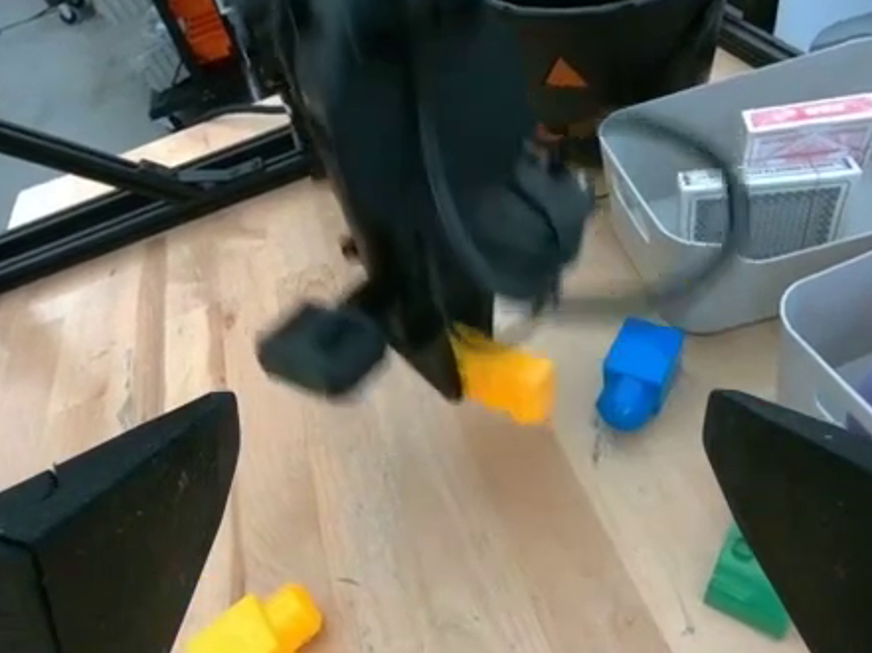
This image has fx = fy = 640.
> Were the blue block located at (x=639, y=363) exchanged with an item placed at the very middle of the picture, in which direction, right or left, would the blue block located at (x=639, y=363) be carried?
Left
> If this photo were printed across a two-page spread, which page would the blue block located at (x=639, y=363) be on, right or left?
Right
